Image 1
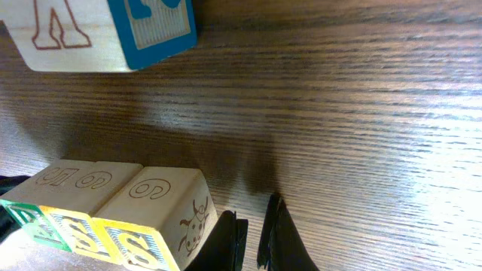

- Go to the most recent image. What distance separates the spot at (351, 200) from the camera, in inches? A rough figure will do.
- Close to 3 inches.
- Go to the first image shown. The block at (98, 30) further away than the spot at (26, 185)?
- No.
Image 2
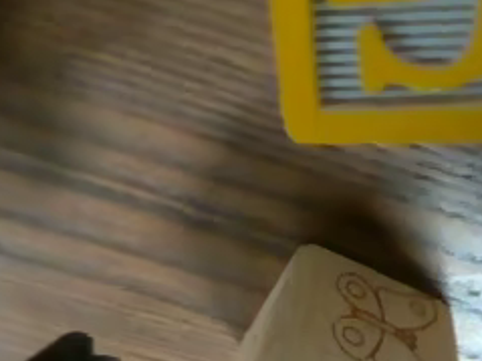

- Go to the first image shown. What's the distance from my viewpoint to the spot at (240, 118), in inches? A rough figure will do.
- Estimated at 3 inches.
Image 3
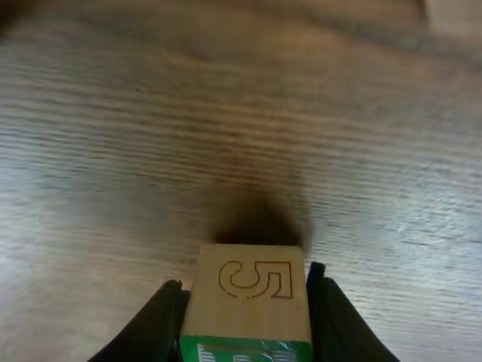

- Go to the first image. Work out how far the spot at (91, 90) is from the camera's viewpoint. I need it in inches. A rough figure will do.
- Looks like 4 inches.
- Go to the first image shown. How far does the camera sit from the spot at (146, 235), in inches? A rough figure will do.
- Close to 3 inches.
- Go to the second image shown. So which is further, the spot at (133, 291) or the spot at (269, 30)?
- Looks like the spot at (133, 291).
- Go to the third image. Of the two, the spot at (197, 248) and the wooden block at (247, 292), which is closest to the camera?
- It looks like the wooden block at (247, 292) is nearer.
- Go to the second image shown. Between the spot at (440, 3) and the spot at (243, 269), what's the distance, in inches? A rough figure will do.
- Estimated: 3 inches.
